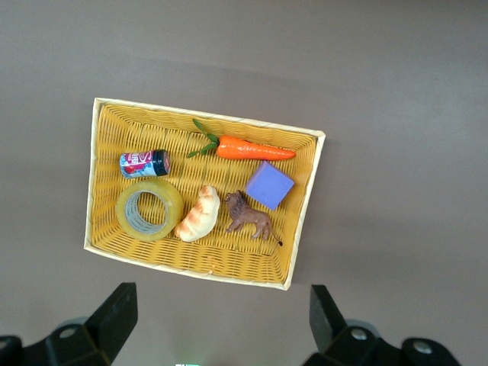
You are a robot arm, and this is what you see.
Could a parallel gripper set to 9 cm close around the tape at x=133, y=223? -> No
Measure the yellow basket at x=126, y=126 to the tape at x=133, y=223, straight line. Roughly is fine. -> ~18 cm
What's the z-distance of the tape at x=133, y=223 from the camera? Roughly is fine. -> It's roughly 55 cm from the lens.
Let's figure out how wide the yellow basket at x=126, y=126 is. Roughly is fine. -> Somewhere near 38 cm.
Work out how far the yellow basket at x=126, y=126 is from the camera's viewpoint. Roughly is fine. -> Approximately 55 cm.
